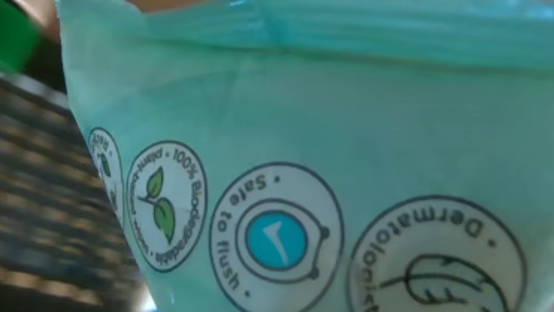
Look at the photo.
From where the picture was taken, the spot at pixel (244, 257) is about 3.0 inches away.
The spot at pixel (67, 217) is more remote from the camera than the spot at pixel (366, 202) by 17.2 inches.
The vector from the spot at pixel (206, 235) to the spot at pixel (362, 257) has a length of 1.0 inches.
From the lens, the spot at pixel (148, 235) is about 3.3 inches away.
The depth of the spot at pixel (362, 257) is 2.9 inches.
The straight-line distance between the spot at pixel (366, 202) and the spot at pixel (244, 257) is 0.8 inches.
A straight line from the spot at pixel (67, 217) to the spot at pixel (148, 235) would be 18.7 inches long.
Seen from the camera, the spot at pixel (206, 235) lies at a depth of 3.1 inches.
